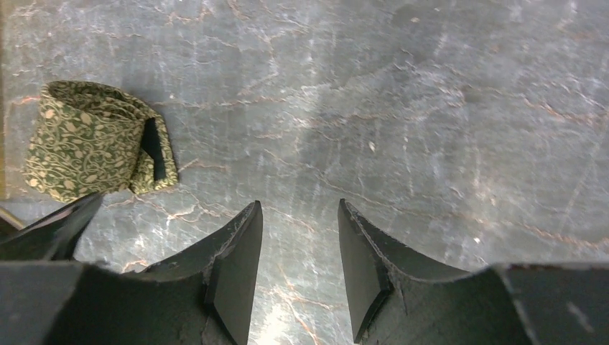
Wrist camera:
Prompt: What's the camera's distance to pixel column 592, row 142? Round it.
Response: 6in

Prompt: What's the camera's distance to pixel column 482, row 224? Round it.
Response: 7in

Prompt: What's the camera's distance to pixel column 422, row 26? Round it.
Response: 7in

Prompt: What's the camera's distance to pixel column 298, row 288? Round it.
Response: 9in

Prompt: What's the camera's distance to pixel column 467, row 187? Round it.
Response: 7in

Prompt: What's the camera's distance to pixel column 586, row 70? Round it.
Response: 6in

